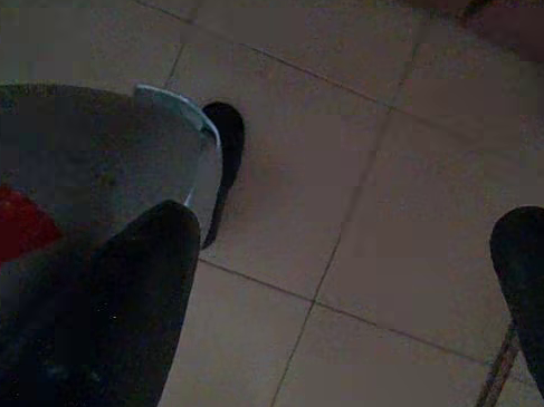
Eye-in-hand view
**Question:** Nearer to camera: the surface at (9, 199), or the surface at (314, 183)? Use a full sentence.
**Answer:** When the surface at (9, 199) and the surface at (314, 183) are compared by distance to the camera, the closer is the surface at (9, 199).

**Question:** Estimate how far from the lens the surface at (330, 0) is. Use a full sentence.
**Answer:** Seen from the camera, the surface at (330, 0) lies at a depth of 22.5 in.

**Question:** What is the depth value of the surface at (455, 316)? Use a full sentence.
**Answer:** The surface at (455, 316) appears at a camera distance of 25.2 in.

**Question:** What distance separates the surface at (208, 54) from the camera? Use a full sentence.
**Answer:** The surface at (208, 54) sits 23.0 in from the camera.

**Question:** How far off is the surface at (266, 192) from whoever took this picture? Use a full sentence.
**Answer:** The surface at (266, 192) has a depth from the camera of 24.1 in.

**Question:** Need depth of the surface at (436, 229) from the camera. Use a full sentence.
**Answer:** The camera is separated from the surface at (436, 229) by 24.4 in.

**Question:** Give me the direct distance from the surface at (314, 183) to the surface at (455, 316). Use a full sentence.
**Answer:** Measured point to point, the surface at (314, 183) and the surface at (455, 316) are 11.2 in apart.

